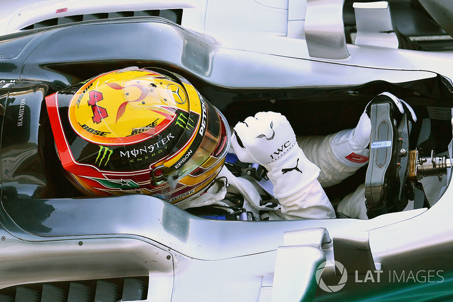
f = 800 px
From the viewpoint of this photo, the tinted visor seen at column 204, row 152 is 141 centimetres away.
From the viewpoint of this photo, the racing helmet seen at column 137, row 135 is 134 centimetres away.
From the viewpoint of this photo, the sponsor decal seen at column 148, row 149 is 135 centimetres away.
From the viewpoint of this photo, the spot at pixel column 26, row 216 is 136 centimetres away.
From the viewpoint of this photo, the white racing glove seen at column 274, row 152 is 146 centimetres away.
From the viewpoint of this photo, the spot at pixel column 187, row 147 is 138 centimetres away.
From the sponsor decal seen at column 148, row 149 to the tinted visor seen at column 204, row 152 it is 11 centimetres.
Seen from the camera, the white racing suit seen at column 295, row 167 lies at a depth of 148 centimetres.
